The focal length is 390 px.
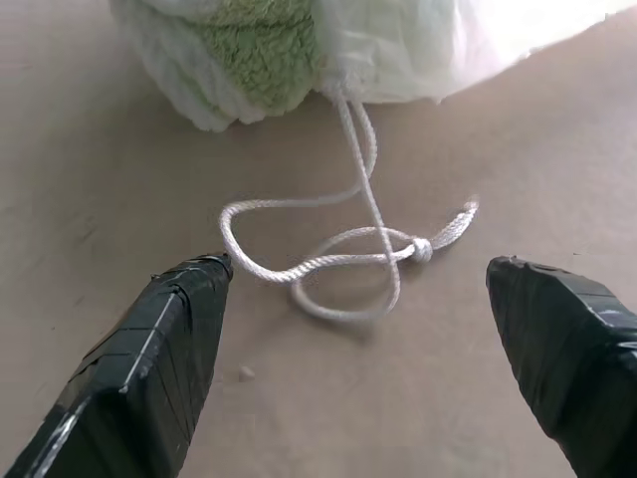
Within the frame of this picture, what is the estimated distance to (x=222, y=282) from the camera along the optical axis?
90mm

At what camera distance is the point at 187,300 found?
0.242 feet

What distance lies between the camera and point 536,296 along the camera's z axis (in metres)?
0.078

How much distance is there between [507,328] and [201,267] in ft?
0.236

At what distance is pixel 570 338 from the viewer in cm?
6.7

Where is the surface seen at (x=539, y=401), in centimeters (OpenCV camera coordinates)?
(4.5, 3.2, 7.6)

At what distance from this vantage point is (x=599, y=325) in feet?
0.208

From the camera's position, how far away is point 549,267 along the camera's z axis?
8.2 centimetres

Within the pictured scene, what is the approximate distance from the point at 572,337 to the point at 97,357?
0.078 meters

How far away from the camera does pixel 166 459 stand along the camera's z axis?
0.211 ft

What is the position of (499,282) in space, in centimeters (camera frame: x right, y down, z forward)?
(4.6, 1.1, 9.6)

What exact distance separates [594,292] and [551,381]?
0.060ft

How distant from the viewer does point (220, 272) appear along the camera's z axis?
0.090m

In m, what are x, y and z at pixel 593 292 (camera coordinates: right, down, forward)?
(0.052, 0.010, 0.072)

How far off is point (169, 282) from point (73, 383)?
0.97 inches

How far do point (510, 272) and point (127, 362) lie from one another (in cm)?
8.2

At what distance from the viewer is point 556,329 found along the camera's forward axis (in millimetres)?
71
